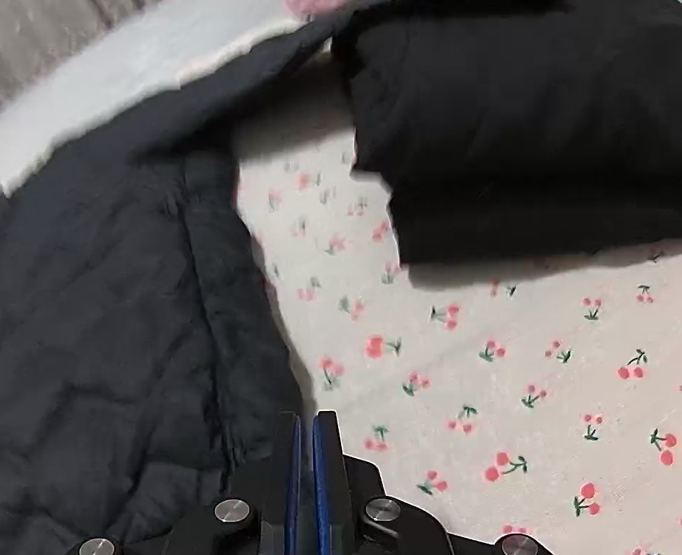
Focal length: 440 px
- distance from camera to the bed seen at <591, 380> (mm): 162
- Euclidean distance the bed seen at <591, 380> to the surface at <492, 486> (mm): 62
- range to the surface at <149, 291> (mm): 244
- the surface at <26, 239> minus the surface at <492, 486> depth (mm): 212
